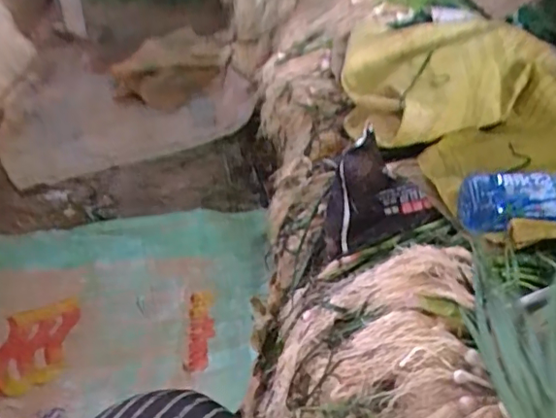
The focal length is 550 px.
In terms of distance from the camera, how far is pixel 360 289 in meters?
0.683

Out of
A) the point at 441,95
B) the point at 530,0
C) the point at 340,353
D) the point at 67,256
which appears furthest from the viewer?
the point at 67,256

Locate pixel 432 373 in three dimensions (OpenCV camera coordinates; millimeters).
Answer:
(152, 162, 538)

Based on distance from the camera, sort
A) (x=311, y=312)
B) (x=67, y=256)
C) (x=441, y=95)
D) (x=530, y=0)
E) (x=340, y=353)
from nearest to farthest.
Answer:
(x=340, y=353)
(x=311, y=312)
(x=441, y=95)
(x=530, y=0)
(x=67, y=256)

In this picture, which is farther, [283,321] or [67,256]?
[67,256]

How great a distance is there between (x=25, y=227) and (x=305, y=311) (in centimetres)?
80.5

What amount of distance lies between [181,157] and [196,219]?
11.45 inches

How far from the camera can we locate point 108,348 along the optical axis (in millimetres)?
1022

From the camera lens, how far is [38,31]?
1762mm

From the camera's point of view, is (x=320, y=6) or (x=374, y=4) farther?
(x=320, y=6)

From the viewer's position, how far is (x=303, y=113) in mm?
1112

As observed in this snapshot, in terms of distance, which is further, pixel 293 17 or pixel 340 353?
pixel 293 17

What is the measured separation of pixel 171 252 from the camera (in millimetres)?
1222

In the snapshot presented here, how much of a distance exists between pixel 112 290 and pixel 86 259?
0.431 feet

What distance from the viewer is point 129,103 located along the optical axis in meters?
1.768

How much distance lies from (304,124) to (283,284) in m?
0.371

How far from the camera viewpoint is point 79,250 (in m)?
1.224

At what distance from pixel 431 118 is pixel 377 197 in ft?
0.491

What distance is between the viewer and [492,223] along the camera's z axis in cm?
68.1

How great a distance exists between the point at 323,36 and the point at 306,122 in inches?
6.93

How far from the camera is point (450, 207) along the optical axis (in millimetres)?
747

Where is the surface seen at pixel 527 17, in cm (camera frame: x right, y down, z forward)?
(49.2, -37.8, 107.3)

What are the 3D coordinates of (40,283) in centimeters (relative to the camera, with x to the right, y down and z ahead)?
(-49.8, 15.6, 117.3)
